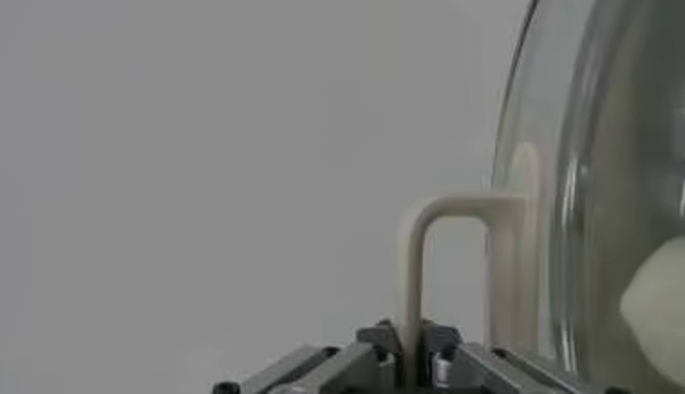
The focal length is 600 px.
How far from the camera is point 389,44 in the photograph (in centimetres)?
50.7

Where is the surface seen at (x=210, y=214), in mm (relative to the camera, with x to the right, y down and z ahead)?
(-114, 15, 526)

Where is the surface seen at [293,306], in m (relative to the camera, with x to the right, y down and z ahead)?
(-0.042, 0.096, 0.530)

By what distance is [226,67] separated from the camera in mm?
513

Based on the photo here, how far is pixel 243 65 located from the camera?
512 mm

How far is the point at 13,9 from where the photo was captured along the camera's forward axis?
1.688 ft

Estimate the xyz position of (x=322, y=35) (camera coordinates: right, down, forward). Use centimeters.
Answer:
(-1.6, -13.8, 50.9)

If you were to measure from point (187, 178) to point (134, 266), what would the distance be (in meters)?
0.089

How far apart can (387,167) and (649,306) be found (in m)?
0.283

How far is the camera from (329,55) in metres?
0.510

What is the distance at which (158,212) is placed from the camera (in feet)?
1.713

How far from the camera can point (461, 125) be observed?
1.673 ft

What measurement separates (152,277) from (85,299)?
0.196ft

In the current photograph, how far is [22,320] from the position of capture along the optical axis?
531 mm

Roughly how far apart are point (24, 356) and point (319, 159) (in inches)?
12.06

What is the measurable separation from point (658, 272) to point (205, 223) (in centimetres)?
37.0

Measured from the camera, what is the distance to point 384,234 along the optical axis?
519 millimetres

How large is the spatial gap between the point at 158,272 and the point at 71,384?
0.123 meters
